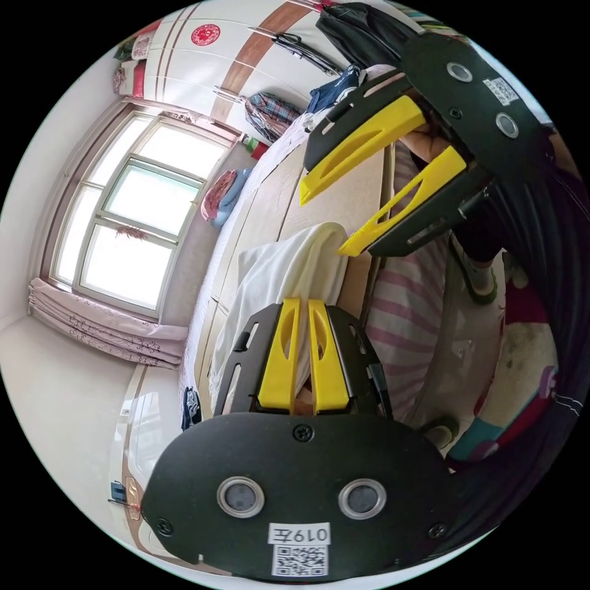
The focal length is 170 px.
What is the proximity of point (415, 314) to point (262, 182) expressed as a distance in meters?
1.207

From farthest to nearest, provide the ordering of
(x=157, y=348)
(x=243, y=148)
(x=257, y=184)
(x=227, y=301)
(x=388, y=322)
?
(x=243, y=148)
(x=157, y=348)
(x=257, y=184)
(x=227, y=301)
(x=388, y=322)

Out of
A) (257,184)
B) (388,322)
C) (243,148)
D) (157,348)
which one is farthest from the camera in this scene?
(243,148)

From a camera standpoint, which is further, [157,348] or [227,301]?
[157,348]

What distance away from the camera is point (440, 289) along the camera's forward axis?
1.100ft

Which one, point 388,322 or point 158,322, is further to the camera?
point 158,322

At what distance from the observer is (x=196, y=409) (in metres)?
0.890

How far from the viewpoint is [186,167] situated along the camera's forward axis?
2.325 m

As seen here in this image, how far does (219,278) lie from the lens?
1119mm

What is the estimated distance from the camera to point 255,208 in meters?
0.912

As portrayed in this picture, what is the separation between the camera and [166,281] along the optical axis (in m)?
2.331

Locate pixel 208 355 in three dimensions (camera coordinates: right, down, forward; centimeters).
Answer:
(-52.8, 32.9, 91.1)

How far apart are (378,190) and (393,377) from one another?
33.2 cm

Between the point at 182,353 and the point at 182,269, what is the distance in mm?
1342

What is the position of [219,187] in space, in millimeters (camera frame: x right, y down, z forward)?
(-1078, -1553, 1961)

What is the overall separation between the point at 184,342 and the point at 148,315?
33.79 inches

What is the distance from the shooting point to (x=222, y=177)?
1.988m

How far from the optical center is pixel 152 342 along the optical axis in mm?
2054

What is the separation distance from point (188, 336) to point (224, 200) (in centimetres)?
192.7

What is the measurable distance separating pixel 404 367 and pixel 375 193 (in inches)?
12.69

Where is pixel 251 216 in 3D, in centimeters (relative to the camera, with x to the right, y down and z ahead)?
(-27.6, -49.8, 93.8)

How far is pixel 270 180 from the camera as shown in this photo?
850 mm

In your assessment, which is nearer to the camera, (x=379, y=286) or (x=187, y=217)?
(x=379, y=286)
